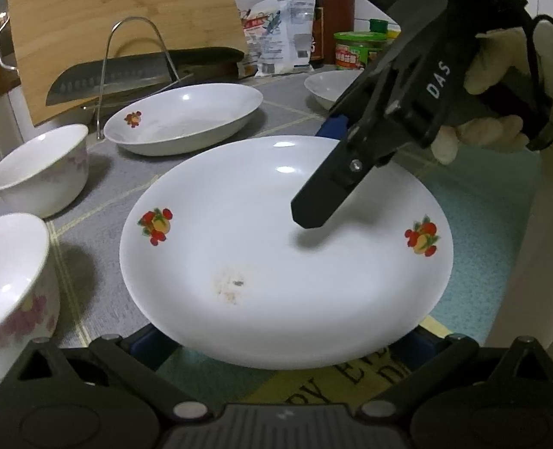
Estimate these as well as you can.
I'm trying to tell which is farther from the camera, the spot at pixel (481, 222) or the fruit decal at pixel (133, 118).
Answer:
It would be the fruit decal at pixel (133, 118).
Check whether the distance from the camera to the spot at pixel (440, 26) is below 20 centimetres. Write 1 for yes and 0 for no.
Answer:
1
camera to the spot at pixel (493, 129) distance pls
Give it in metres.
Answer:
It's roughly 0.16 metres from the lens.
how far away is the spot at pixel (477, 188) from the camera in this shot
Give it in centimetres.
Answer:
It's about 24 centimetres away.
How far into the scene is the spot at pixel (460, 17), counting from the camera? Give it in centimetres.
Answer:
The camera is 11 centimetres from the spot at pixel (460, 17).
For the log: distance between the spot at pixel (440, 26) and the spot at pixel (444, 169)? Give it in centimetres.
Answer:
Just about 18 centimetres.
